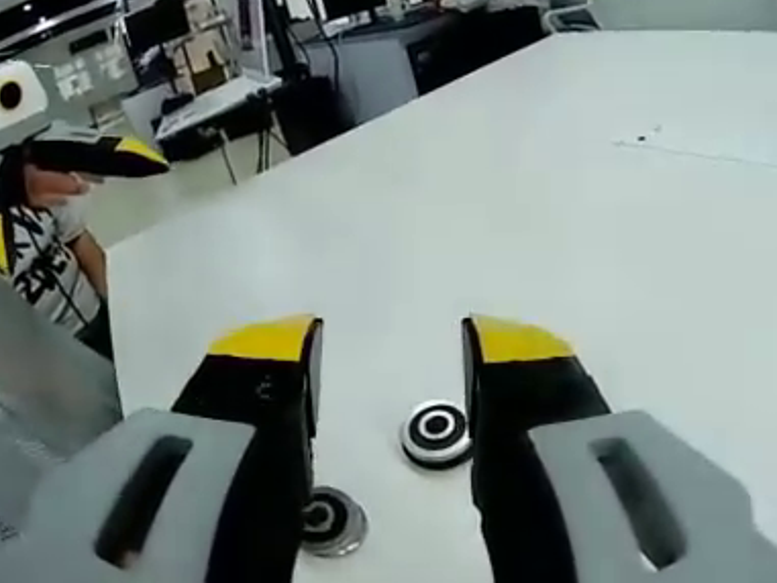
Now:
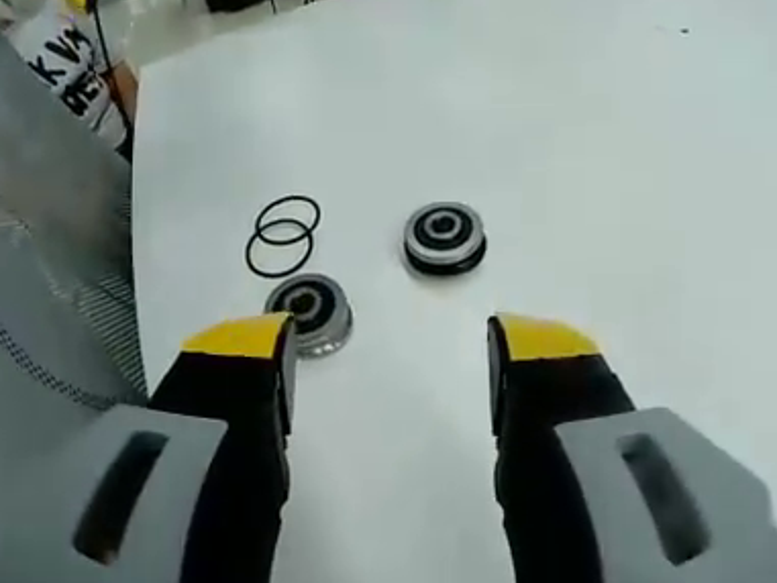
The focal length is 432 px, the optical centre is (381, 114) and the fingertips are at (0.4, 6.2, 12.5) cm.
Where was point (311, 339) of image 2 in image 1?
[330, 546]
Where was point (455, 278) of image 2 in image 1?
[454, 470]
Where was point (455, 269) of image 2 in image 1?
[454, 462]
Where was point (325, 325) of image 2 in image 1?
[340, 535]
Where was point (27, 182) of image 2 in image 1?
[16, 388]
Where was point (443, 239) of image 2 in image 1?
[438, 439]
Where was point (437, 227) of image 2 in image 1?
[431, 427]
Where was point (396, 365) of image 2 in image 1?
[414, 553]
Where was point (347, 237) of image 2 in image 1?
[350, 441]
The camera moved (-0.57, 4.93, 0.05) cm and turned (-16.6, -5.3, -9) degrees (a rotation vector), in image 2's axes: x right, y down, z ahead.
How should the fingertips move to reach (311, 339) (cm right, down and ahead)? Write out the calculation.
In image 1: (330, 546)
Lens distortion: too large to triangulate
Depth by eye ≈ 17.4 cm
Right of the camera ≈ -3.2 cm
Down from the camera ≈ 10.1 cm
Offset = (right, down, depth) − fingertips = (-3.2, 10.1, 17.4) − (0.4, 6.2, 12.5) = (-3.6, 3.9, 4.9) cm
If I closed now, would that point be between the fingertips? no
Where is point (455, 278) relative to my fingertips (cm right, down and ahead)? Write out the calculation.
In image 1: (454, 470)
Lens distortion: too large to triangulate
Depth by eye ≈ 20.9 cm
Right of the camera ≈ 3.8 cm
Down from the camera ≈ 8.4 cm
Offset = (right, down, depth) − fingertips = (3.8, 8.4, 20.9) − (0.4, 6.2, 12.5) = (3.4, 2.2, 8.4) cm
If I closed now, would that point be between the fingertips? no
